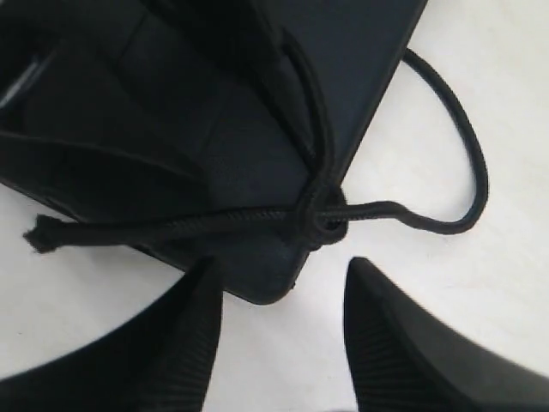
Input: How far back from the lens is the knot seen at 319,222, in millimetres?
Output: 192 mm
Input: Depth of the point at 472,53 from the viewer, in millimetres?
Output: 277 mm
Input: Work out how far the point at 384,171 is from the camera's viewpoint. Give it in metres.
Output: 0.258 m
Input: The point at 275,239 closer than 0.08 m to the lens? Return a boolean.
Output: false
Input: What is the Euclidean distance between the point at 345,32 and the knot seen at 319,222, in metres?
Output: 0.093 m
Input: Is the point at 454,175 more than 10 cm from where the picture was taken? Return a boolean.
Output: true
